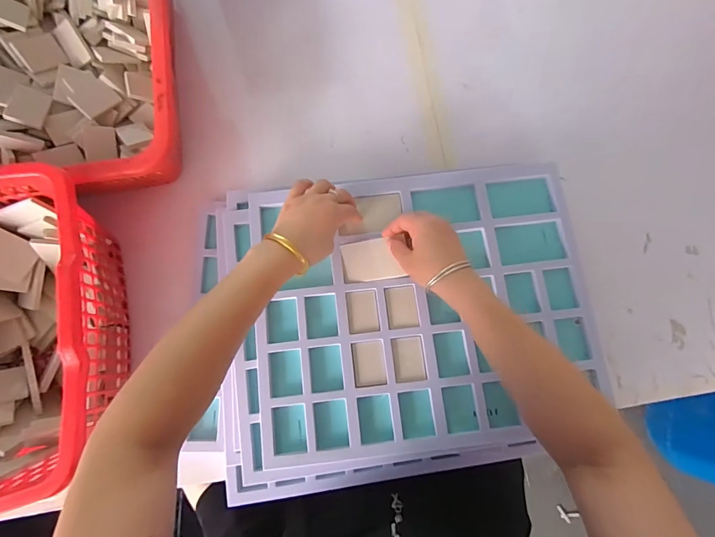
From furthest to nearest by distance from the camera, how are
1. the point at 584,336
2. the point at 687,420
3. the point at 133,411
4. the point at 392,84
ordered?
the point at 687,420
the point at 392,84
the point at 584,336
the point at 133,411

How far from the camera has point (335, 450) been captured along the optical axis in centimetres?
44.5

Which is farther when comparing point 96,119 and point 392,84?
point 392,84

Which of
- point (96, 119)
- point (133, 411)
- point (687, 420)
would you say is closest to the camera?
point (133, 411)

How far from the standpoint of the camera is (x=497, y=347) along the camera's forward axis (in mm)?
381

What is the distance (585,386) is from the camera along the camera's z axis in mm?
348

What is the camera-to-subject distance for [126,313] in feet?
1.79

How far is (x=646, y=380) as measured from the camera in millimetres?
518

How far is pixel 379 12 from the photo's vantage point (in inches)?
25.17

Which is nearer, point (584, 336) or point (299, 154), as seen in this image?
point (584, 336)

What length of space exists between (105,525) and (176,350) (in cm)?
12.7

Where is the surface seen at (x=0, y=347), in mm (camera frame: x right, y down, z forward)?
(-489, 108, 511)

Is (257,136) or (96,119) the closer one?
(96,119)

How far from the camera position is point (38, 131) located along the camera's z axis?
502mm

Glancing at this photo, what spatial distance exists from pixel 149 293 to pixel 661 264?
76.4 cm

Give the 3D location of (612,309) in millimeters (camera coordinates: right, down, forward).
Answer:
(369, 58, 538)

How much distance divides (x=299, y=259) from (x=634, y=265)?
0.49m

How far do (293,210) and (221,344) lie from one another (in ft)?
0.54

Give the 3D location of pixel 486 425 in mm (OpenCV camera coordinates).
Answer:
(154, 187, 446)

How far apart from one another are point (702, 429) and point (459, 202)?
98.6cm

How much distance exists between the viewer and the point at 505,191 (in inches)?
21.40

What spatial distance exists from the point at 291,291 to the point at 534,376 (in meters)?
0.29

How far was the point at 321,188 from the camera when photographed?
45.4cm
